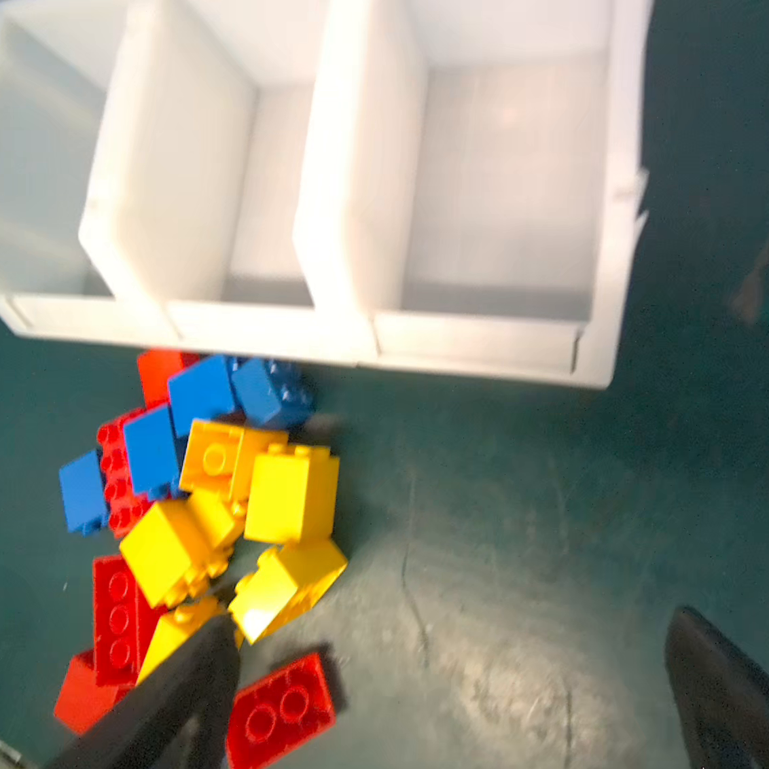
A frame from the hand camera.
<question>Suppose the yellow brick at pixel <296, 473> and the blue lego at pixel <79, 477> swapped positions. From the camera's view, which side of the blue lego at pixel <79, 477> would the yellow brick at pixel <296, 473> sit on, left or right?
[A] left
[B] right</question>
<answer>[A] left</answer>
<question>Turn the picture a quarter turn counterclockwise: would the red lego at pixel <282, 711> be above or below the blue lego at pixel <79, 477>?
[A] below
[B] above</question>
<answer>[B] above</answer>
